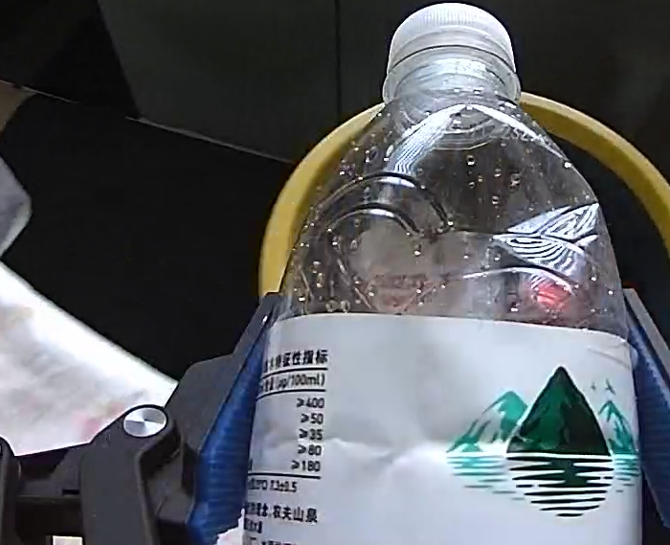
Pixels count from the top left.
depth at the surface at (338, 232):
9.7 centimeters
the surface at (90, 369) camera depth:
22.0 centimeters
the surface at (60, 331) depth from viewpoint:
22.8 centimeters
farthest of the surface at (117, 138) and the surface at (195, 438):
the surface at (117, 138)
real distance the surface at (60, 331) to the surface at (195, 438):
17.2 centimeters
